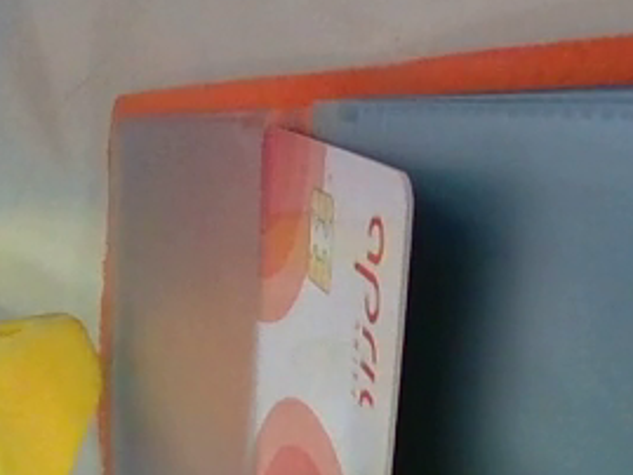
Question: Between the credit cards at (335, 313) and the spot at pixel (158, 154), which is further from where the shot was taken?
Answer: the spot at pixel (158, 154)

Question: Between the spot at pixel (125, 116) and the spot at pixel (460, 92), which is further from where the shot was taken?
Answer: the spot at pixel (125, 116)

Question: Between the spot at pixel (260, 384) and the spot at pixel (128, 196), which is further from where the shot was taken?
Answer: the spot at pixel (128, 196)

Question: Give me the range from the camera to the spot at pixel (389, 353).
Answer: about 0.09 metres

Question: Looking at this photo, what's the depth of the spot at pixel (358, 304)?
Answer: about 0.10 metres

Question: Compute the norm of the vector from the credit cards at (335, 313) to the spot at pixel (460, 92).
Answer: about 0.03 metres

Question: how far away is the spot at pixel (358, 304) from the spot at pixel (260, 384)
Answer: about 0.03 metres

